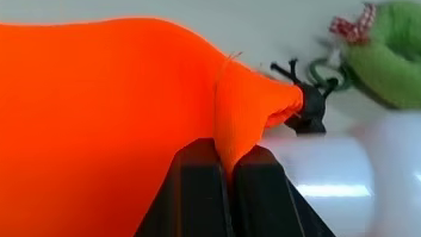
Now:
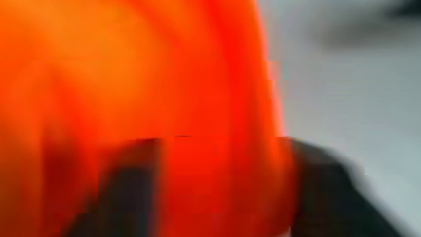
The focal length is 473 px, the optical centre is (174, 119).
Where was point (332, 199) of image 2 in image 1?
on the gripper
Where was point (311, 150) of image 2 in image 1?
on the gripper
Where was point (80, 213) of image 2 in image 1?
on the gripper
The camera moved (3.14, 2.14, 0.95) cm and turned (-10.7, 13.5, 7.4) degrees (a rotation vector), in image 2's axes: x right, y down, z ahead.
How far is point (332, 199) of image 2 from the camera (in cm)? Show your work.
In image 1: it moves with the camera, so can't triangulate
Depth ≈ 7.6 cm
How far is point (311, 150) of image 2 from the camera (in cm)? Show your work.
In image 1: it moves with the camera, so can't triangulate
Depth ≈ 8.9 cm
